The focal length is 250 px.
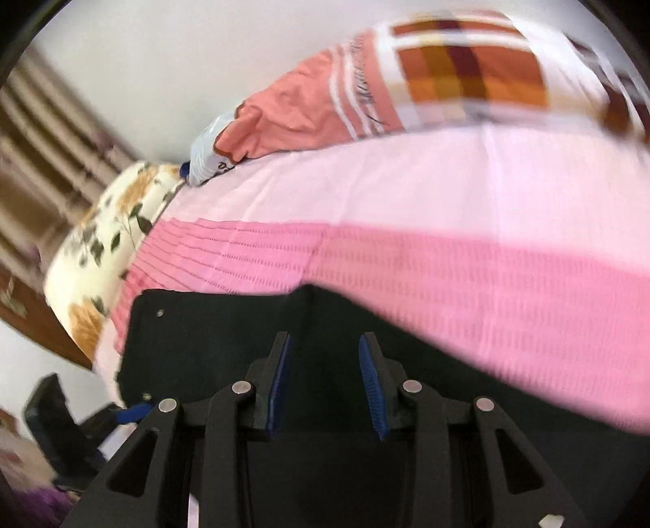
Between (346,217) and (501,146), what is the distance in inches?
7.20

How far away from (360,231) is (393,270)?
0.170 feet

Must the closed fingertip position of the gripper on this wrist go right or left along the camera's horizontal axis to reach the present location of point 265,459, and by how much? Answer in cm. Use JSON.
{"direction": "left", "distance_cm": 3.9}

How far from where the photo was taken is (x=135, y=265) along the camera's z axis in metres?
0.47

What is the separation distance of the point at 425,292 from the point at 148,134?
97.6cm

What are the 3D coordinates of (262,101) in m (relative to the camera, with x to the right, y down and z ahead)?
(-0.098, -0.281, 0.323)

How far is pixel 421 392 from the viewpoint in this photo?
7.2 centimetres

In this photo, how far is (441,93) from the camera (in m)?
0.19

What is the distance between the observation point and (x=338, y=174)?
270mm

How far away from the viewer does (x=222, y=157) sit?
0.43 m

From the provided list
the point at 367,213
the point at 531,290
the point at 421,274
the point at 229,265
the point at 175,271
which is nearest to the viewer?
the point at 531,290

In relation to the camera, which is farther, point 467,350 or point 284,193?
point 284,193

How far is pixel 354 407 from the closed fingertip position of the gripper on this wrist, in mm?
43

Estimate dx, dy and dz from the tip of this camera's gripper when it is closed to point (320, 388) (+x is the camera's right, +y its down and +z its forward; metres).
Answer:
(-0.003, 0.032, 0.013)

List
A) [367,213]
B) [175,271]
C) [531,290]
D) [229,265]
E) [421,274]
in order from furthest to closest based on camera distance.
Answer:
1. [175,271]
2. [229,265]
3. [367,213]
4. [421,274]
5. [531,290]

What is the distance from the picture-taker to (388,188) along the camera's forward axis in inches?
8.81

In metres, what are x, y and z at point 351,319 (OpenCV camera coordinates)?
(0.018, 0.029, 0.161)

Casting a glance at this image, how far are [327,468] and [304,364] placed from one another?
0.07 m

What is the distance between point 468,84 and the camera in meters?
0.17

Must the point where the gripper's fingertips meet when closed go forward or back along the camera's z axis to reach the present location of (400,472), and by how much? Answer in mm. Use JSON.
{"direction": "back", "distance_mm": 33}

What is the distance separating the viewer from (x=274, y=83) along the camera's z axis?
33.6cm

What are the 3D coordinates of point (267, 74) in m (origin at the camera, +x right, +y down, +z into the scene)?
(-0.113, -0.410, 0.378)

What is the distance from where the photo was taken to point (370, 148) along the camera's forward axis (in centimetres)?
27.0

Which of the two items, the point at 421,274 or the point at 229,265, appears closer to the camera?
the point at 421,274

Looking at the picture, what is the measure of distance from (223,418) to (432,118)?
0.32m

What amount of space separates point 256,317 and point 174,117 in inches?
28.39

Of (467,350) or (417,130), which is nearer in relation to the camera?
(467,350)
